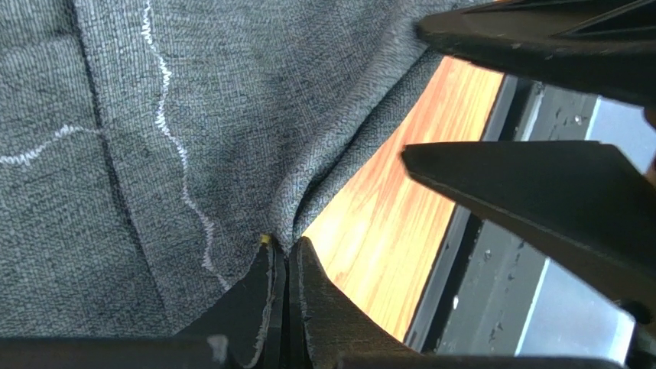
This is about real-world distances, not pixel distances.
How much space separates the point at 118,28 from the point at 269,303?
0.262 feet

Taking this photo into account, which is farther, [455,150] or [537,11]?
[455,150]

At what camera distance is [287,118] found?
0.160 m

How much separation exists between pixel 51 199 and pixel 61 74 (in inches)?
1.20

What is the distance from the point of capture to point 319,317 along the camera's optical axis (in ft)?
0.285

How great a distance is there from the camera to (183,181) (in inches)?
5.57

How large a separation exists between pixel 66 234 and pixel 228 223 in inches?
1.84

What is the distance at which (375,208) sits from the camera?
0.232 m

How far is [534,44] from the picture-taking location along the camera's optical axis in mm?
127

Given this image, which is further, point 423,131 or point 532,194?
point 423,131

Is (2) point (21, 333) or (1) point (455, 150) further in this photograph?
(1) point (455, 150)

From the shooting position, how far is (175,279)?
14.2cm

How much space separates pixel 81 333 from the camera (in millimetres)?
126

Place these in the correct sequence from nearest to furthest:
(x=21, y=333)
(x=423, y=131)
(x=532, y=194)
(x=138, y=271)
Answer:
(x=21, y=333) < (x=138, y=271) < (x=532, y=194) < (x=423, y=131)

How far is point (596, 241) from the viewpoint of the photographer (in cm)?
14.6

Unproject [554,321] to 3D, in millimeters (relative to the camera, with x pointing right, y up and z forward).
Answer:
(186, -113, 422)

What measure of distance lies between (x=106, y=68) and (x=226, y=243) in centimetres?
6.1

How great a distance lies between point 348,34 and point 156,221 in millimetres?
88

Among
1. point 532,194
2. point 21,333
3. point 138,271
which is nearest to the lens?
point 21,333

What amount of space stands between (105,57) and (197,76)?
0.028 m

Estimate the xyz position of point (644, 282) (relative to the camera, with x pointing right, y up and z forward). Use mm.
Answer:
(85, -26, 140)

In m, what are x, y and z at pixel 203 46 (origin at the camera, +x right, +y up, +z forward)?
(-0.037, 0.040, 0.143)

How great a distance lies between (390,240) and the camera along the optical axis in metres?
0.246
